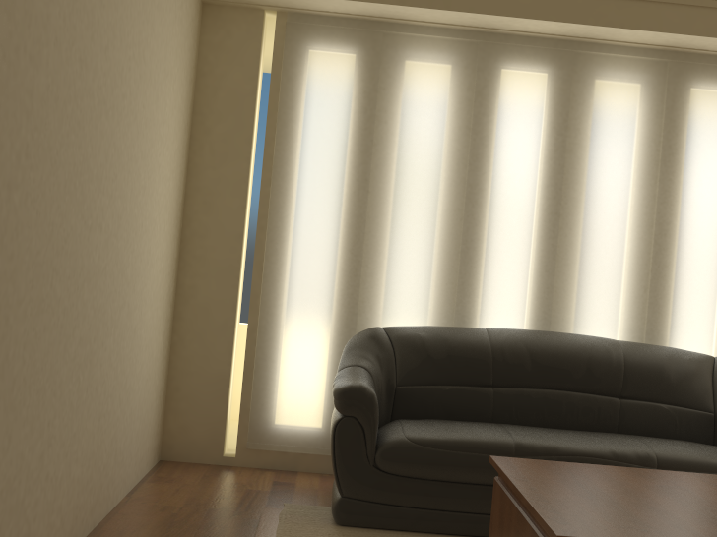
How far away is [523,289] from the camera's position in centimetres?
497

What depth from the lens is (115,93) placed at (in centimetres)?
333

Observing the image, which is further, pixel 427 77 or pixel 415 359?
pixel 427 77

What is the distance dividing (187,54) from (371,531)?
262 centimetres

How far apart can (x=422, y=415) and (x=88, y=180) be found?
7.18ft

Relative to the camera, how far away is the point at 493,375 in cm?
453

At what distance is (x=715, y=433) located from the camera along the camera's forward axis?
4.54 m

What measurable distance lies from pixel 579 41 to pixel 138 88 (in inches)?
103

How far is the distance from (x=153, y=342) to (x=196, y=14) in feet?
5.95

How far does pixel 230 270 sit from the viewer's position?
4.95m

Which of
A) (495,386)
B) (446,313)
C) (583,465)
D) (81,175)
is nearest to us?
(81,175)

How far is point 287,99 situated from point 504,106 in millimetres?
1240

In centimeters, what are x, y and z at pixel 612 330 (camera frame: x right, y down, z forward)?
(145, 36, 498)

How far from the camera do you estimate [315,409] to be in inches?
194

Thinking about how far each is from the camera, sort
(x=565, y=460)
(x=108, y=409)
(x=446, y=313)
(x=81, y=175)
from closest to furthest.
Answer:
(x=81, y=175)
(x=108, y=409)
(x=565, y=460)
(x=446, y=313)

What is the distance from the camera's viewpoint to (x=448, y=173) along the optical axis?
4.96m

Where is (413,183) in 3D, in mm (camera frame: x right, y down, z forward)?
(311, -484, 4959)

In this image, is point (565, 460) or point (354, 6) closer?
point (565, 460)

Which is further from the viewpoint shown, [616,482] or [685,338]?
[685,338]

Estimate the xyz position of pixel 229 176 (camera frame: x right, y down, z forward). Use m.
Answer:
(-0.73, -0.52, 4.95)

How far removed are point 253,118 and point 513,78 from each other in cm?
150

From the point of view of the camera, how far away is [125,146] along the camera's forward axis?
3.54 m

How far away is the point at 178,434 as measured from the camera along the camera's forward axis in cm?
494
